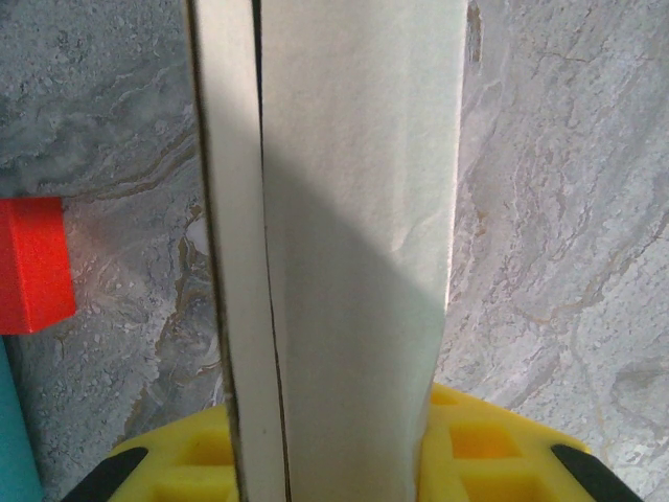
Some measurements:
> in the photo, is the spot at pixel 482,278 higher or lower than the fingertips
higher
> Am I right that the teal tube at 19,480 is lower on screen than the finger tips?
yes
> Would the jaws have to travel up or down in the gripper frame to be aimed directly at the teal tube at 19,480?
down
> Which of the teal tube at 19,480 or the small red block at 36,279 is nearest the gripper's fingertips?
small red block
